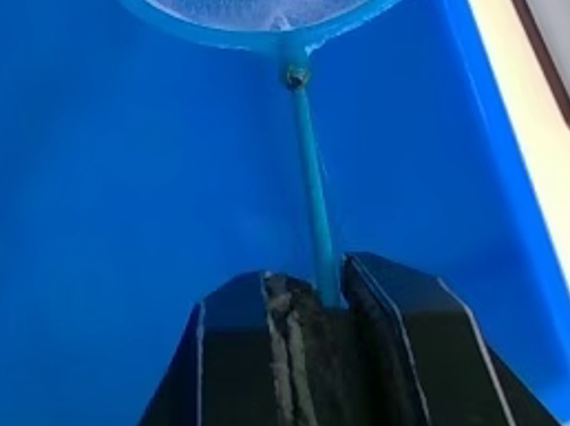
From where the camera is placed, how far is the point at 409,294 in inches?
3.06

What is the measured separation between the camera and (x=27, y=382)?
18.6 centimetres

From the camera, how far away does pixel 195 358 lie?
7.0 centimetres

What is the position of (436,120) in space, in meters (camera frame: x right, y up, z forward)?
(0.039, 0.024, 0.229)

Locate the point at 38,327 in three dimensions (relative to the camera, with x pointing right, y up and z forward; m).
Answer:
(-0.055, -0.026, 0.192)

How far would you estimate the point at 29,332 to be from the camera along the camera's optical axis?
19.0 centimetres

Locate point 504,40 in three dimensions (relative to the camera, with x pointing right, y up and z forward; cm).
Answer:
(9.5, 7.4, 38.1)

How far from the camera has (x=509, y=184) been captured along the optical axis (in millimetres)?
217

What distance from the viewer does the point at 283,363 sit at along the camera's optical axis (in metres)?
0.072

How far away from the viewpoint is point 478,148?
22.1 centimetres

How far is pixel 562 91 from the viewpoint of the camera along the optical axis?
39.7cm

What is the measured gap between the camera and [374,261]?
8.9cm

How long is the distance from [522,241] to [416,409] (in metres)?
0.157
